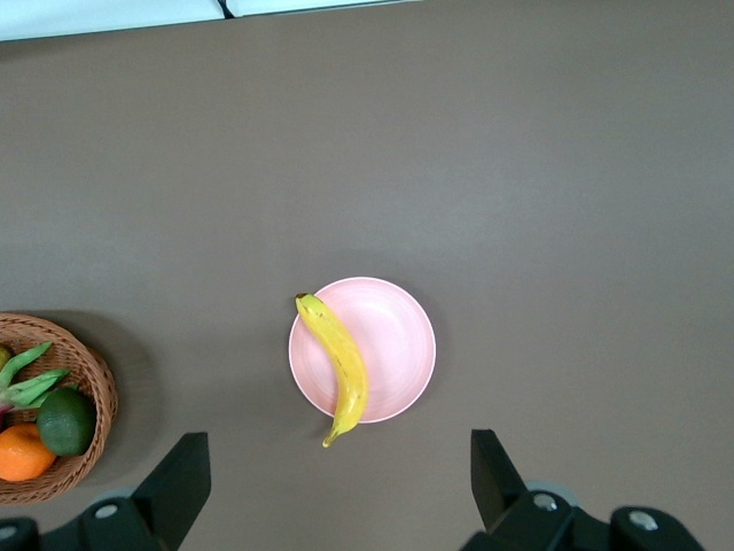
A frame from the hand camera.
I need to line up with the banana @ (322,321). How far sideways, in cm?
Left: 4.5 cm
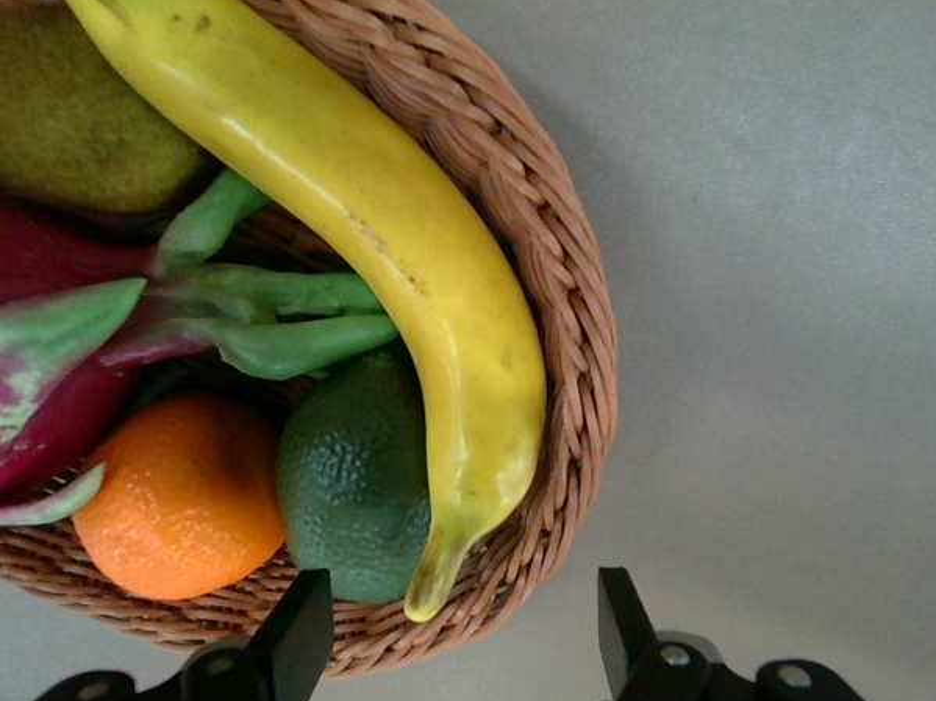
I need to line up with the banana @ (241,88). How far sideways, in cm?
Left: 5.6 cm
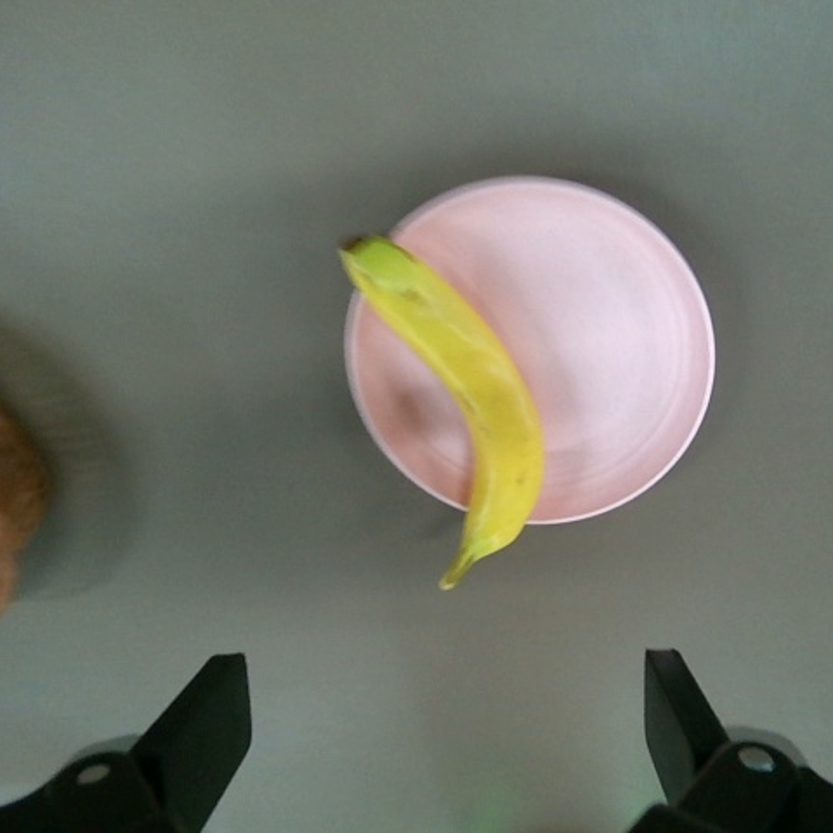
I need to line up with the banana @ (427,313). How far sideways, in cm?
Left: 1.9 cm
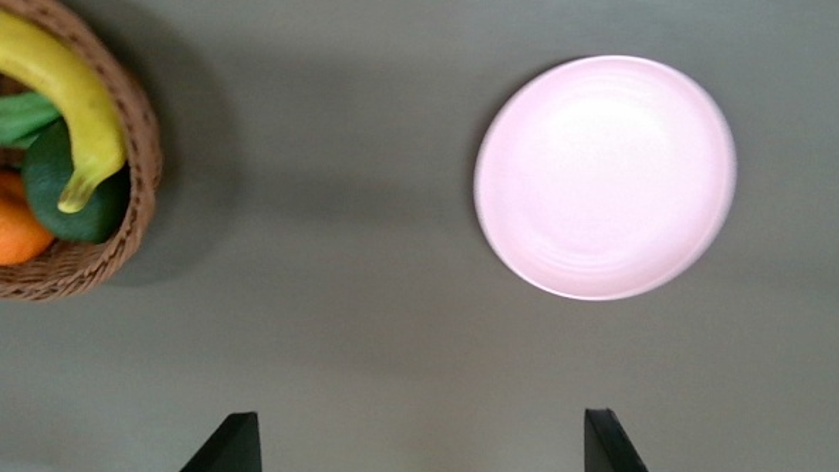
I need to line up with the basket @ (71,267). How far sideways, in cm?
Left: 28.9 cm
